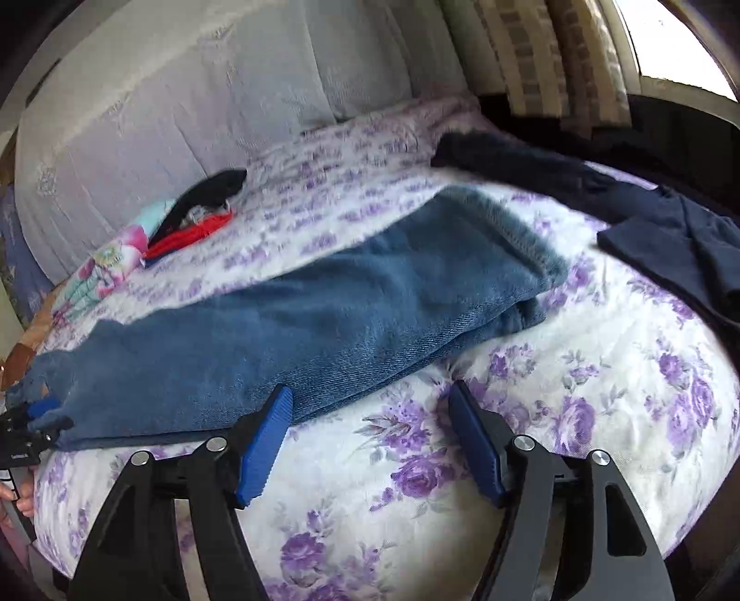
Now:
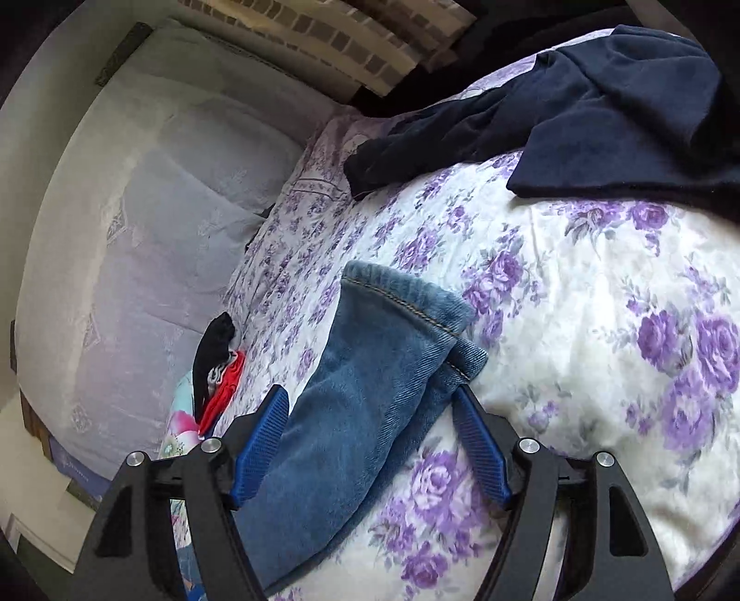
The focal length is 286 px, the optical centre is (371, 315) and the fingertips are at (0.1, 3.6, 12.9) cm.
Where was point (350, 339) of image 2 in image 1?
[416, 240]
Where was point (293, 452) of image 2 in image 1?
[280, 303]
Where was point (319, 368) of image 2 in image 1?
[358, 247]
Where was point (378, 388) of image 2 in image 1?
[443, 291]
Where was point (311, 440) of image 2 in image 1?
[317, 300]
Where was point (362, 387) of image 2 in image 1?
[414, 283]
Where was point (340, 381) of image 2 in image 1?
[385, 266]
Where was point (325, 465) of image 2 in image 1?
[338, 329]
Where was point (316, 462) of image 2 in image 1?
[319, 320]
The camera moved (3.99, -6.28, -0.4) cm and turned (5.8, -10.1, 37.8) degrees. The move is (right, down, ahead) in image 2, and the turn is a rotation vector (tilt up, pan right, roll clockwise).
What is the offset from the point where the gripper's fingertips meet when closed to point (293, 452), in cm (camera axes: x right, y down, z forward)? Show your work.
Match in image 1: (280, 303)
Lens distortion: too large to triangulate
Estimated depth ~ 17.1 cm
Right of the camera ~ -5.2 cm
Down from the camera ~ 9.3 cm
Offset = (right, down, depth) - fingertips = (-5.2, 9.3, 17.1) - (0.1, 3.6, 12.9) = (-5.3, 5.7, 4.2) cm
Is that point where the fingertips would close? no
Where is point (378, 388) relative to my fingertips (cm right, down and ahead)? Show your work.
Match in image 1: (443, 291)
Lens distortion: small
Corrected for the turn = (443, 291) rotated by (-5.8, 10.1, -37.8) degrees = (472, 260)
Parallax in y = 260 - 388 = -128 px
Pixels from centre = 260 - 315 = -55 px
Depth = (focal length * move down - pixels from centre * move ahead) / parallax = (286 * (-6.28) - (-55) * (-0.4)) / (-128) = (-1796.08 - 22) / (-128) = -1818.08 / (-128) = 14.2 cm
Right of the camera = (x - centre x) * depth / focal length = (378 - 371) * 14.2 / 286 = 0.3 cm
Down from the camera = (y - centre y) * depth / focal length = (388 - 315) * 14.2 / 286 = 3.6 cm
Offset = (right, down, depth) - fingertips = (0.3, 3.6, 14.2) - (0.1, 3.6, 12.9) = (0.2, 0.0, 1.3) cm
Is that point where the fingertips would close? maybe
